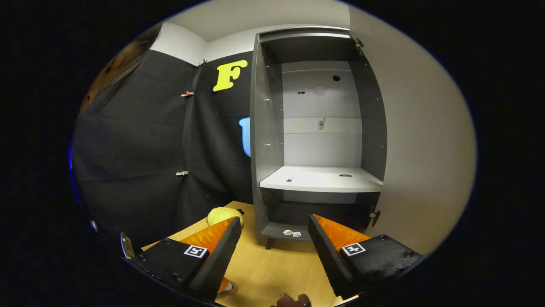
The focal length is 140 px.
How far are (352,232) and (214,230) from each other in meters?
0.125

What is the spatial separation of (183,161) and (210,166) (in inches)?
8.68

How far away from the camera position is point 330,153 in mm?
539

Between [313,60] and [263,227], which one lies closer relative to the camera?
[263,227]

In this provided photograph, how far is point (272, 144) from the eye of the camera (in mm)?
460

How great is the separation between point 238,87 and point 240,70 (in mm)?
167

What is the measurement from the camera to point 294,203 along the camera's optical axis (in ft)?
1.942

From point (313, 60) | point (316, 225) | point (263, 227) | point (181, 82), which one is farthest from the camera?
point (181, 82)

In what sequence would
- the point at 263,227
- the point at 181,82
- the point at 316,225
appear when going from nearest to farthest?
1. the point at 316,225
2. the point at 263,227
3. the point at 181,82

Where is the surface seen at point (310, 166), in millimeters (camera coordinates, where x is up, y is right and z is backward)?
(-48, 152, -554)

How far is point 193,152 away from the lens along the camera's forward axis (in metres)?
0.871

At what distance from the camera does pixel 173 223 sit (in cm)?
67.5

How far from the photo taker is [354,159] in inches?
19.87

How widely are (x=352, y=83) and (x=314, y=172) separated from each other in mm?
490

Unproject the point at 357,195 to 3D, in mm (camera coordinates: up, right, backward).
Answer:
(-189, 360, -489)

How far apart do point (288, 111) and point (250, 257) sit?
0.686 meters

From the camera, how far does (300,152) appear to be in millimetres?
582

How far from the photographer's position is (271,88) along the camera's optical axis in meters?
0.431

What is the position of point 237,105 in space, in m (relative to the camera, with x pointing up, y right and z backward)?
(0.369, -0.232, -0.795)

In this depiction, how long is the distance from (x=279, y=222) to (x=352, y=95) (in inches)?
26.09

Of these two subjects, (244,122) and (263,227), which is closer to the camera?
(263,227)

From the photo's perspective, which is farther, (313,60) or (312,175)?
(313,60)

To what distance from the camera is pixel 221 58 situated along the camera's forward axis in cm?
82.0
